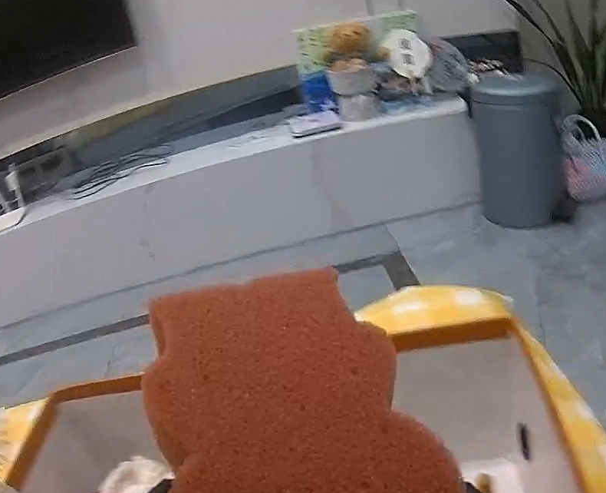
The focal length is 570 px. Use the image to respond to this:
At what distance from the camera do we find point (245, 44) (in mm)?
1704

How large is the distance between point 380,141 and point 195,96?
60.1 cm

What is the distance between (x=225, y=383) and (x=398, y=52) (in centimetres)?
169.9

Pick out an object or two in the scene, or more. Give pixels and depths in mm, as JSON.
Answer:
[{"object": "brown sponge", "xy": [297, 453], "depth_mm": 115}]

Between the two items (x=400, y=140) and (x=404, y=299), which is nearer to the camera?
(x=404, y=299)

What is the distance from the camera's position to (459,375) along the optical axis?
311mm

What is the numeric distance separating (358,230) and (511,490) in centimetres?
141.1

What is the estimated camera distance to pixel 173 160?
1.743 meters

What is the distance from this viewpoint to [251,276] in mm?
1613

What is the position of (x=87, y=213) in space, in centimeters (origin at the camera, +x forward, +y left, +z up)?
(161.1, 62.7, 11.5)

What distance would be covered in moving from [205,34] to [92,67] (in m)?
0.365

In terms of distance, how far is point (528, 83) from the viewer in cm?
138.9

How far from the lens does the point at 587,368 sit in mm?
971

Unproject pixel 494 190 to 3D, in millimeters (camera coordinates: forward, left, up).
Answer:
(1535, -524, 169)

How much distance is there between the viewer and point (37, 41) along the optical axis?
5.005ft

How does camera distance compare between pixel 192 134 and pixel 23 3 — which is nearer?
pixel 23 3

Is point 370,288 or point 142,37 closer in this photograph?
point 370,288

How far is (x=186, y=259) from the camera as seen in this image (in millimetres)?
1700
